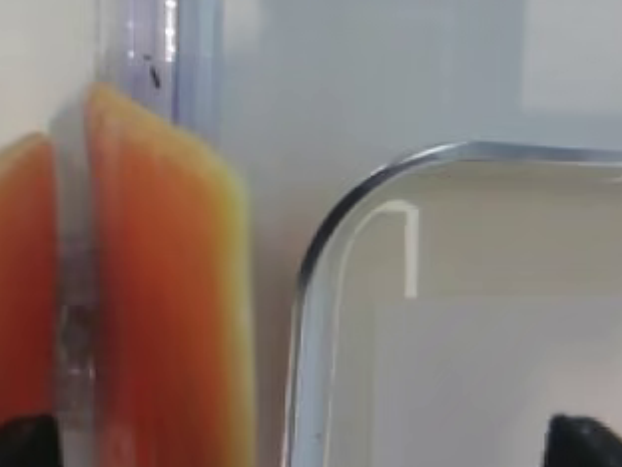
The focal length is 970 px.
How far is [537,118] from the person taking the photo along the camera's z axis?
0.194 meters

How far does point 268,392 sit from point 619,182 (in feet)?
0.270

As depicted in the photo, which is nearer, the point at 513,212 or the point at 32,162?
the point at 32,162

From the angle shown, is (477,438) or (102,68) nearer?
(102,68)

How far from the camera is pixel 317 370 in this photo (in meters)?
0.199

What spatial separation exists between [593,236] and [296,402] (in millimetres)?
70

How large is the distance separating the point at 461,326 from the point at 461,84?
0.050 metres

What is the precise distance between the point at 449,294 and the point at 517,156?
0.108 ft

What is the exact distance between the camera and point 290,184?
19.1cm

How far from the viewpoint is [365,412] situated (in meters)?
0.205

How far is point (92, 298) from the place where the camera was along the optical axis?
18.4 centimetres

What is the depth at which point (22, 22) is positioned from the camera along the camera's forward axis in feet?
0.583

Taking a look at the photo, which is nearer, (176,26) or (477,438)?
(176,26)

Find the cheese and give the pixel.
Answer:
[166, 394]

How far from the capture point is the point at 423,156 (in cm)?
18.7

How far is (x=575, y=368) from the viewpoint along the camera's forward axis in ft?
0.685

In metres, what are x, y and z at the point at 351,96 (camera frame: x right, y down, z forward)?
(0.008, -0.026, 0.188)

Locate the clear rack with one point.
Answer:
(154,42)

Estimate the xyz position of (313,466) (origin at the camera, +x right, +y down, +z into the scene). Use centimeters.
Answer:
(0.1, 4.9, 20.5)
